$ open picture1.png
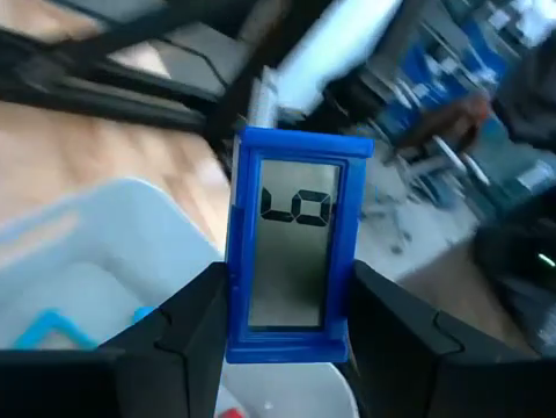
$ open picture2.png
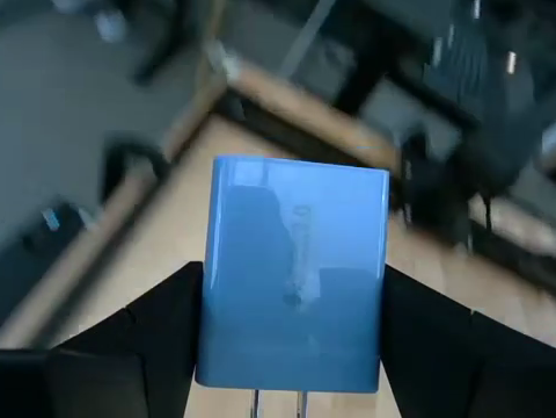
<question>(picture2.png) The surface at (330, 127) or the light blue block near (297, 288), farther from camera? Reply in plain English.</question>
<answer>It would be the surface at (330, 127).</answer>
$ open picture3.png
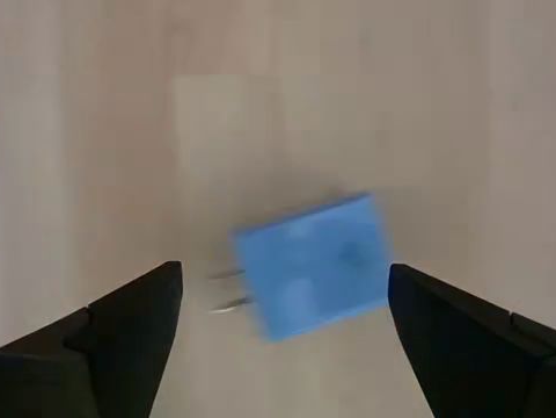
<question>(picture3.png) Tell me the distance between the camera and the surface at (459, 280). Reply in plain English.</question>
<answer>6.9 inches or so.</answer>
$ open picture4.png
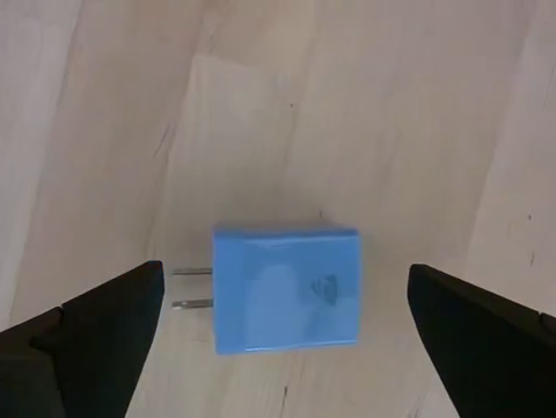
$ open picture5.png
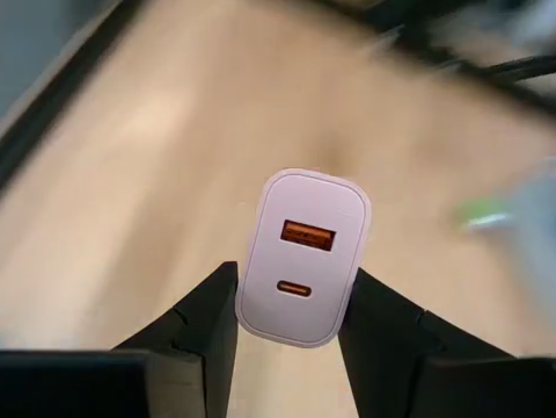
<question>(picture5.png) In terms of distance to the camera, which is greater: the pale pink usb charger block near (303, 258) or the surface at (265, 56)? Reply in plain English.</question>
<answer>The surface at (265, 56) is further away.</answer>
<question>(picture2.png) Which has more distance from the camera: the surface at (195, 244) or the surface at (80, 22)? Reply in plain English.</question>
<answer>I'd go with the surface at (80, 22).</answer>
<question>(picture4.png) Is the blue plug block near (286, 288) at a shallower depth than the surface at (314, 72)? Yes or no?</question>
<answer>yes</answer>
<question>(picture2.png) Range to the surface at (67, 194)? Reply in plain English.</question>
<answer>It's 51.3 inches away.</answer>
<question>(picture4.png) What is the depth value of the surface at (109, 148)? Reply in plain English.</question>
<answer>5.8 inches.</answer>
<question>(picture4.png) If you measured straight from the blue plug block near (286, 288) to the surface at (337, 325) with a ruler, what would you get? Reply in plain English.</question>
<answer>Close to 1.0 inches.</answer>
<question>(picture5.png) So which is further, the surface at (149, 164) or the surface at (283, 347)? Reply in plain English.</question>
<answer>Probably the surface at (149, 164).</answer>
